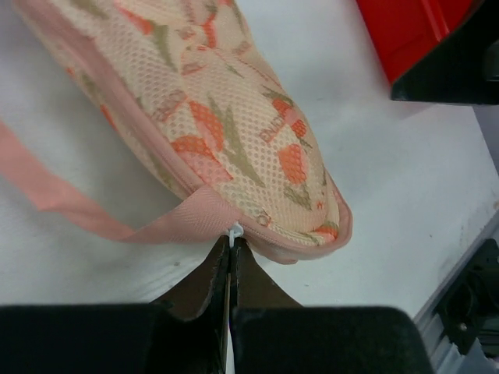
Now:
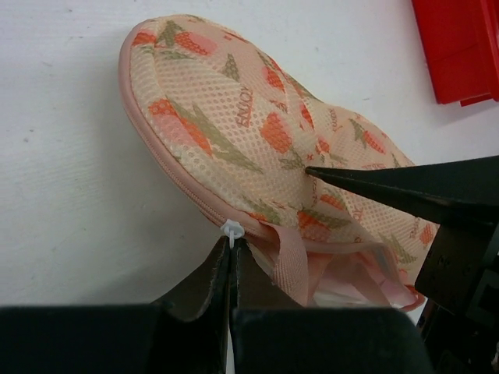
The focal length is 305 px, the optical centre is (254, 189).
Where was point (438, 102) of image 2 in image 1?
[393, 98]
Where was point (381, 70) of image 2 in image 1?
[333, 70]
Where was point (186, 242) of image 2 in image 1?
[132, 272]
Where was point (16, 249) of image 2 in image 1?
out of view
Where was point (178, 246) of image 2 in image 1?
[122, 278]
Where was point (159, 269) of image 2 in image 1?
hidden
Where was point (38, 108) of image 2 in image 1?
out of view
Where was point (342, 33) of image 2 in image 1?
[288, 35]
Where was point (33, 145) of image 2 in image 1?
out of view
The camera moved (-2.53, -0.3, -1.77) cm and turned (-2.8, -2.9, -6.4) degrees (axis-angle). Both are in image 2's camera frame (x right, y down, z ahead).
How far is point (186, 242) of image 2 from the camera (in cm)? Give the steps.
Match in image 1: (132, 272)
Lens distortion: small
Without the rotation = (132, 272) rotated by (2.8, 2.9, 6.4) degrees = (143, 242)
Disparity in x = 143 - 186 = -43 px
Pixels from centre = 143 - 254 = -111 px
Depth = (focal length * move right - pixels from centre * move ahead) / disparity = (305 * (-2.53) - (-111) * (-1.77)) / (-43) = (-771.65 - 196.47) / (-43) = -968.12 / (-43) = 22.5 cm
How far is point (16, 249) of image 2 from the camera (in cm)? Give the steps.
Match in image 1: out of view, so can't triangulate
Depth ≈ 16.9 cm
